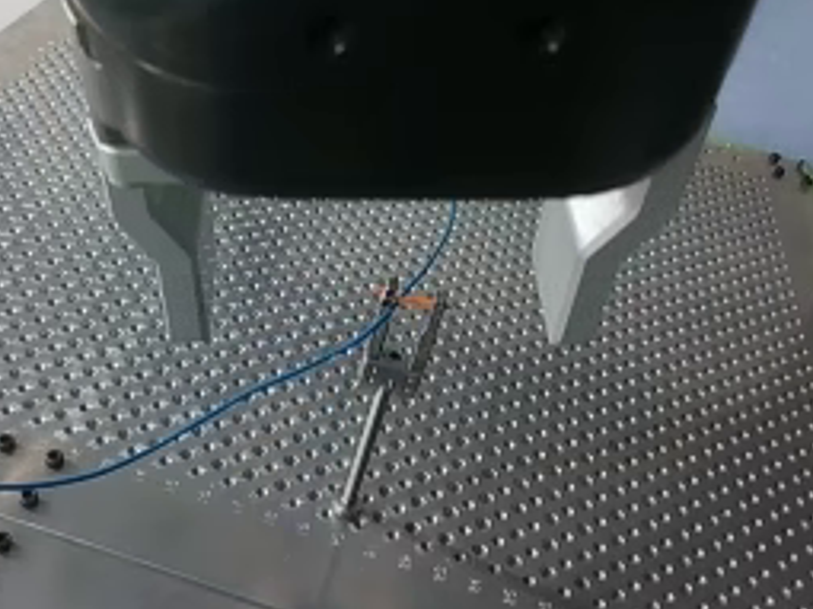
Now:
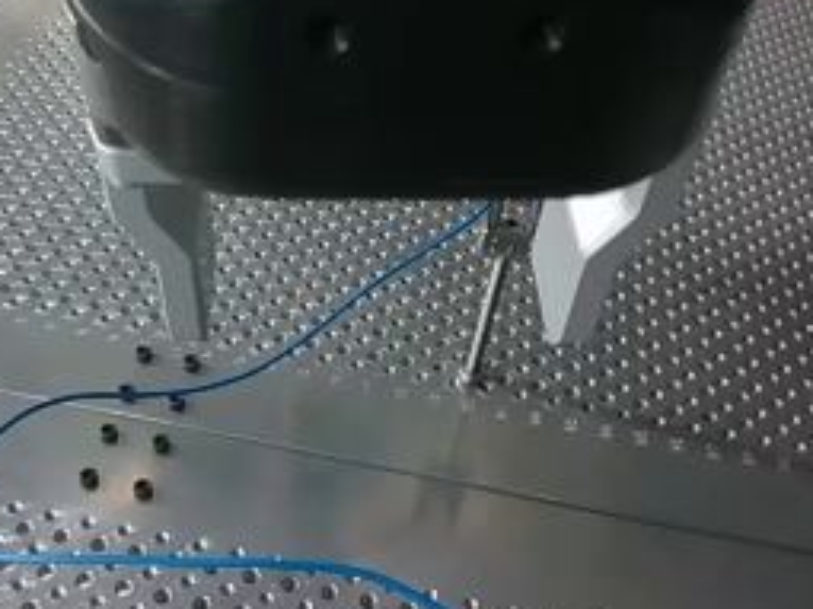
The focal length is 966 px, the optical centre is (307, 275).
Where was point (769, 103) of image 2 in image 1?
[687, 275]
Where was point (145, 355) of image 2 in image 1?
[7, 444]
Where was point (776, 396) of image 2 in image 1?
[653, 570]
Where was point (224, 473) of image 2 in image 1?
[64, 581]
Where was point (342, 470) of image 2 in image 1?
[191, 593]
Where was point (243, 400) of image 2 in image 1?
[102, 505]
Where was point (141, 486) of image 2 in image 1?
out of view
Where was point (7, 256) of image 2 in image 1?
out of view
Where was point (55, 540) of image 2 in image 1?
out of view
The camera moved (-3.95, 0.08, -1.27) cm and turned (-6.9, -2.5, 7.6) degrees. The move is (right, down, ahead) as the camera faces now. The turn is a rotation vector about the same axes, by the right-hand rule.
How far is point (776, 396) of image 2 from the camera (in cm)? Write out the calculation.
Match in image 1: (653, 570)
Lens distortion: small
With the camera's turn undone = (653, 570) rotated by (6.9, 2.5, -7.6) degrees = (720, 401)
Shift in x = 720 - 776 = -56 px
Pixels from centre = 720 - 307 = 413 px
Depth = (focal length * move right - pixels from centre * move ahead) / shift = (966 * (-3.95) - 413 * (-1.27)) / (-56) = (-3815.7 - (-524.51)) / (-56) = -3291.19 / (-56) = 58.8 cm
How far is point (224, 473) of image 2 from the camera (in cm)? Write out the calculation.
Match in image 1: (64, 581)
Lens distortion: small
With the camera's turn undone = (64, 581) rotated by (6.9, 2.5, -7.6) degrees = (148, 480)
Shift in x = 148 - 224 = -76 px
Pixels from centre = 148 - 307 = -159 px
Depth = (focal length * move right - pixels from centre * move ahead) / shift = (966 * (-3.95) - (-159) * (-1.27)) / (-76) = (-3815.7 - 201.93) / (-76) = -4017.63 / (-76) = 52.9 cm
